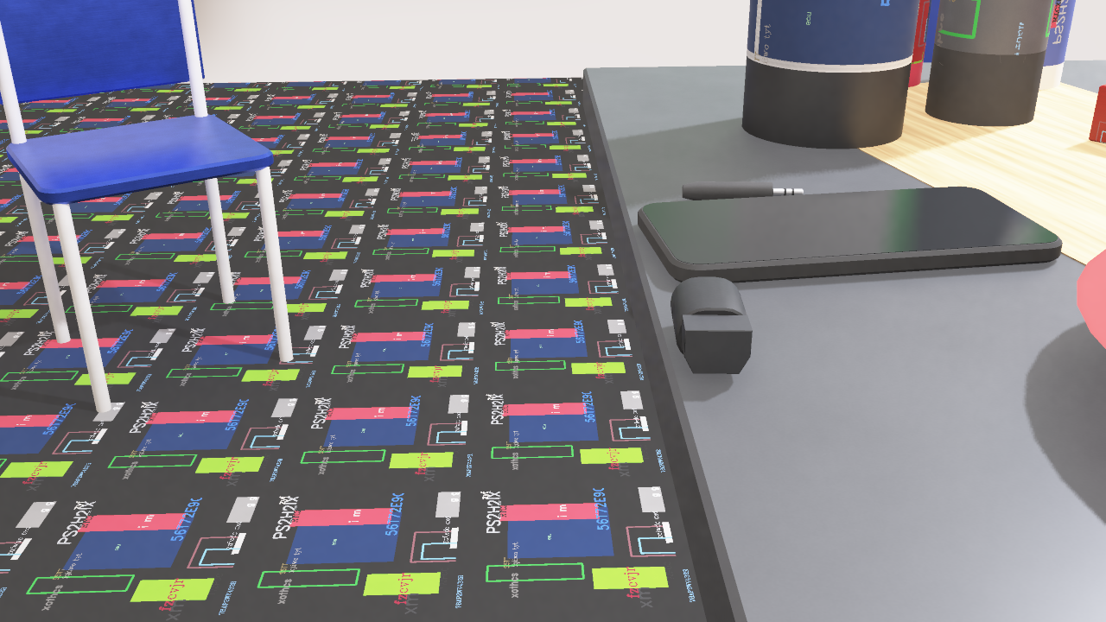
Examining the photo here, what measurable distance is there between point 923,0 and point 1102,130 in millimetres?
157

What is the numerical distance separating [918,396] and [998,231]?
13.4 centimetres

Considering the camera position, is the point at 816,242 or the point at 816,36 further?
the point at 816,36

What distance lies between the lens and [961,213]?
43.3 cm

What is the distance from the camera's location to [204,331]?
7.925 ft

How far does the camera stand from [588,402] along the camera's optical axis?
2.099 m

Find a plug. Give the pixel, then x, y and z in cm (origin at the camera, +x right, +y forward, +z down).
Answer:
(711, 326), at (4.8, 31.8, 0.5)

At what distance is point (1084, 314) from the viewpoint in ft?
1.008

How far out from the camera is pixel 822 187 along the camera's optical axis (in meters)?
0.496

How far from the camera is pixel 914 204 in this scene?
44.5 cm

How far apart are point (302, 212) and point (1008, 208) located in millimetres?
2900

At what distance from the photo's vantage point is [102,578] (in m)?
1.612

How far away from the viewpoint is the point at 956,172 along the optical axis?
513mm

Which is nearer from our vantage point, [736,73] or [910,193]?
[910,193]

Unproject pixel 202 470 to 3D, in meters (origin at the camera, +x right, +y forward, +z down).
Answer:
(-0.629, 1.885, 0.286)

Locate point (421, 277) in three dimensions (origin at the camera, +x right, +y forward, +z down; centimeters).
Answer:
(-33.8, 269.7, -8.5)

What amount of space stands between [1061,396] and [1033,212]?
17.4cm

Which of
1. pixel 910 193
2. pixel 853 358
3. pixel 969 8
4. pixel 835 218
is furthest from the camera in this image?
pixel 969 8
